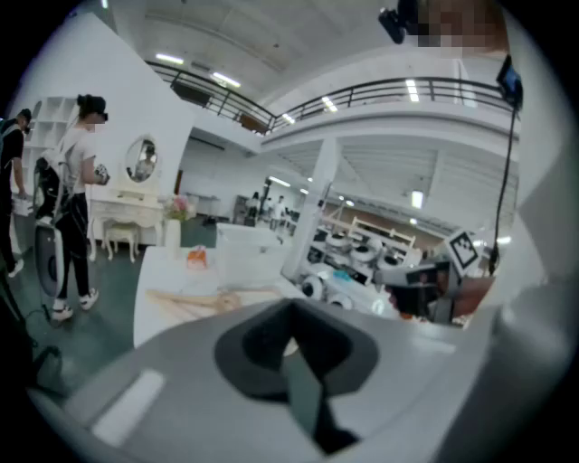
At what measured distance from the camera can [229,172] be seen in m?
4.145

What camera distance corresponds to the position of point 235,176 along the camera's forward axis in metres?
4.358

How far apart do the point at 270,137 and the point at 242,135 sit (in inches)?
31.45

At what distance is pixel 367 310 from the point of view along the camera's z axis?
4.338ft

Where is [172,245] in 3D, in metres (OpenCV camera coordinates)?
(-0.566, 0.065, 0.529)

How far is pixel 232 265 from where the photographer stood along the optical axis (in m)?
0.536

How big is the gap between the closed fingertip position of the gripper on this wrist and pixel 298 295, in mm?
623

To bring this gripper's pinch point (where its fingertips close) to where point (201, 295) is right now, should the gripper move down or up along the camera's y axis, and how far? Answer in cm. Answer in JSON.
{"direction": "down", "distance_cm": 19.2}

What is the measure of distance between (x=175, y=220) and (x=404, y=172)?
3.436 metres

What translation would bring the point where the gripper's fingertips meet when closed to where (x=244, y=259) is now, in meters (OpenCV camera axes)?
(-0.206, 0.064, 0.451)

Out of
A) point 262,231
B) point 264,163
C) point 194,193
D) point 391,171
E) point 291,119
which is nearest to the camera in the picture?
point 262,231

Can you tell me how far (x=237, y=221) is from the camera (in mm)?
4787

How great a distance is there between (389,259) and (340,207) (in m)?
1.213

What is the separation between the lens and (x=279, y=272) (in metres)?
0.745

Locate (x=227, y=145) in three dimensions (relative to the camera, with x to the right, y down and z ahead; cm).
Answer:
(-205.3, -282.1, 374.9)

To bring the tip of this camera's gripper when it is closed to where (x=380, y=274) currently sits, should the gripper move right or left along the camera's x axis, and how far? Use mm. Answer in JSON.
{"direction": "right", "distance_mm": 146}

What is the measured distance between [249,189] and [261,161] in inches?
47.13

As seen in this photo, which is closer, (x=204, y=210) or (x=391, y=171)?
(x=391, y=171)

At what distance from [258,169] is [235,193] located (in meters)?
1.260

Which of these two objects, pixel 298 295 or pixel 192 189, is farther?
pixel 192 189

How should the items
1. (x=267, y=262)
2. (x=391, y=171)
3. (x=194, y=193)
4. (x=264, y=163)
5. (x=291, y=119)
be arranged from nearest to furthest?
(x=267, y=262)
(x=391, y=171)
(x=291, y=119)
(x=194, y=193)
(x=264, y=163)

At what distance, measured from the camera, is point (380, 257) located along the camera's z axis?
4.942 ft

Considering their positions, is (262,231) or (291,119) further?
(291,119)

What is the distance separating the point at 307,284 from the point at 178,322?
1496mm

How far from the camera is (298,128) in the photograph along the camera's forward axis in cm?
223.7

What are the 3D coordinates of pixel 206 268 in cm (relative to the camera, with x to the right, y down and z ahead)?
(-42.3, 18.3, 61.1)

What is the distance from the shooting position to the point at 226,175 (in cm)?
413.1
